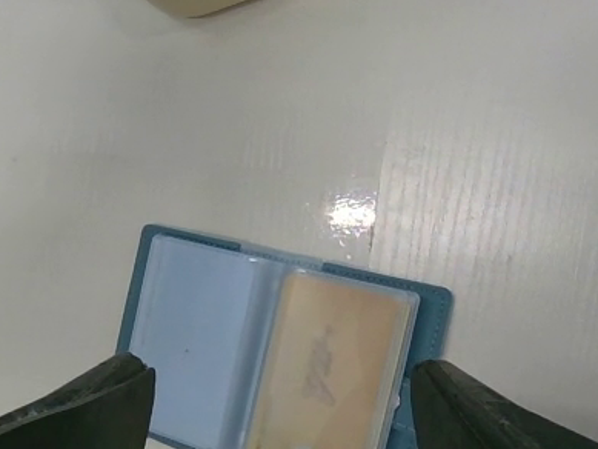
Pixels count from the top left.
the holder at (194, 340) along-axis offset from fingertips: 9.2 cm
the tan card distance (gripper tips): 11.8 cm
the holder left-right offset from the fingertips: Left by 4.4 cm
